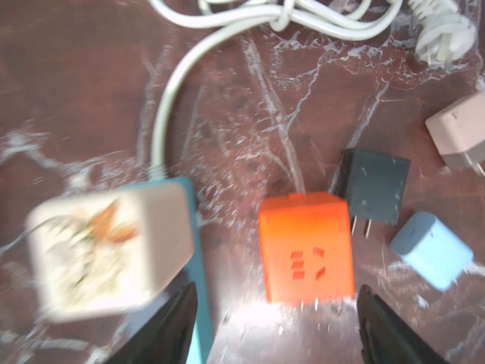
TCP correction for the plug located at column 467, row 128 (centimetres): right: 15.2, then up: 5.0
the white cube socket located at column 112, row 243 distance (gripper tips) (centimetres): 8.4
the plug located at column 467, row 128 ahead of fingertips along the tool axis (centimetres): 10.0
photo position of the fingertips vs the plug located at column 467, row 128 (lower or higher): lower
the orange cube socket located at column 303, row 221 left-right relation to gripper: right
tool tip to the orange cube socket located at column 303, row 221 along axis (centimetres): 4.4
